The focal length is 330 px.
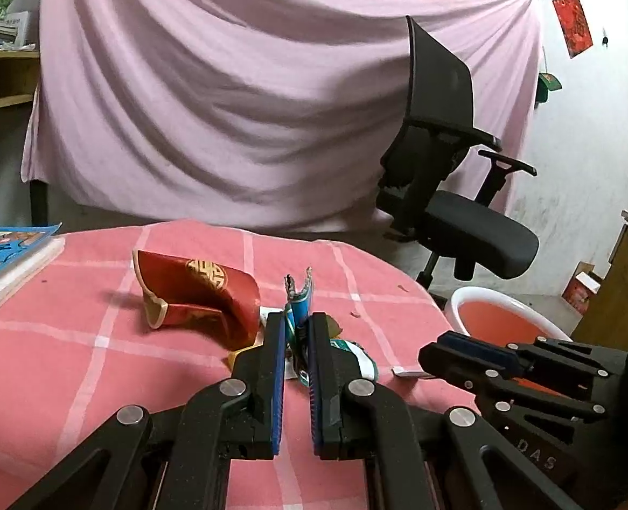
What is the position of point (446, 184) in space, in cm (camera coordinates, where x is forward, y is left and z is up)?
(115.8, -50.3, 25.7)

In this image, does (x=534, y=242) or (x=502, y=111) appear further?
(x=502, y=111)

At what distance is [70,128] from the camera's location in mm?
701

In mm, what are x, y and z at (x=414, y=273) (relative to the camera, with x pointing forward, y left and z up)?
(1390, -438, -84)

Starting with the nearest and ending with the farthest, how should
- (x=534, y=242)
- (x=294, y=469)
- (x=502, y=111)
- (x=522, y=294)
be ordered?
(x=294, y=469)
(x=534, y=242)
(x=502, y=111)
(x=522, y=294)

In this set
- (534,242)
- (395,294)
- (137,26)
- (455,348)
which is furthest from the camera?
(534,242)

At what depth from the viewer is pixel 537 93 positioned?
1084mm

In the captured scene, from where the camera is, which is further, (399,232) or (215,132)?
(215,132)

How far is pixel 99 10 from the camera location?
0.583 meters

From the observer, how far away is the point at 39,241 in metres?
0.220

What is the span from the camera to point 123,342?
179mm

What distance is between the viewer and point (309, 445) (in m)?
0.157

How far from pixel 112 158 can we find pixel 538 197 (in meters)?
1.861

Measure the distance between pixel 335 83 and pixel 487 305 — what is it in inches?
30.38

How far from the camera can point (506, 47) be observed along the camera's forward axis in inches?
37.71

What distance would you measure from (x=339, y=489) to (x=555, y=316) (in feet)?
6.834

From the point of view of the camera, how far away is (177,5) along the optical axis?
2.215 feet

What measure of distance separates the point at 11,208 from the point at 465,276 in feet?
5.200

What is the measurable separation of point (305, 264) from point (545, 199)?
5.527 feet

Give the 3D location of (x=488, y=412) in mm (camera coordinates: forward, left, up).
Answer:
(114, -74, -67)

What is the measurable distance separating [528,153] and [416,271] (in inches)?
30.99

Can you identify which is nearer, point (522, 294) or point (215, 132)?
point (215, 132)

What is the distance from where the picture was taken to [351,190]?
3.572 ft
